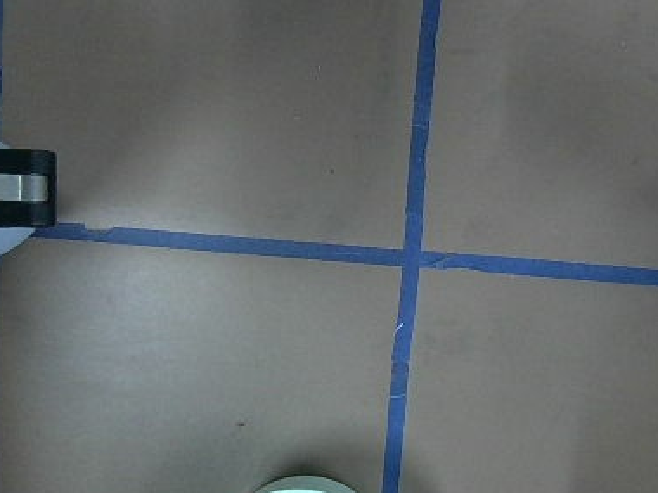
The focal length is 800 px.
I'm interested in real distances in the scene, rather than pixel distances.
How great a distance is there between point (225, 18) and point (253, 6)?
0.056 feet

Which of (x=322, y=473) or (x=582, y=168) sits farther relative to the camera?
(x=322, y=473)

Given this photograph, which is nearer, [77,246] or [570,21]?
[570,21]

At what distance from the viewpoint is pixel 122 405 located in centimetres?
49.3

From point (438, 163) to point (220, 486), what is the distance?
23.7cm

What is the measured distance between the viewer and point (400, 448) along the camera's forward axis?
48.3cm

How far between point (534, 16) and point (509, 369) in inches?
8.06

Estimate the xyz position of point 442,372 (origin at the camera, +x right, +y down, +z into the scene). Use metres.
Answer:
(0.068, 0.076, 0.474)

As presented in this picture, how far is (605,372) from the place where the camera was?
0.47 metres

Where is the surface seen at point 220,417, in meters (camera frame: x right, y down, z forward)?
(-0.065, 0.103, 0.489)

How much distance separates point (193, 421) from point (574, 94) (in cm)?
29.6

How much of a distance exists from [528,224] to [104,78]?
0.26m

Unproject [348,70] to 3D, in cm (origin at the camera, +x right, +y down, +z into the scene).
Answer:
(1.1, -10.0, 45.3)

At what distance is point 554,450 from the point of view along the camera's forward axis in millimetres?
475

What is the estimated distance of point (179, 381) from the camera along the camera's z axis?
488mm

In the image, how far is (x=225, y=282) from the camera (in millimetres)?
477

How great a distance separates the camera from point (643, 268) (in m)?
0.46

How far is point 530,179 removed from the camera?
17.83 inches

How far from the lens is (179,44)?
45.9 centimetres

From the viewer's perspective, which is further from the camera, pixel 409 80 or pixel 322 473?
pixel 322 473

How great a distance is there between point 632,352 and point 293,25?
27.4 cm
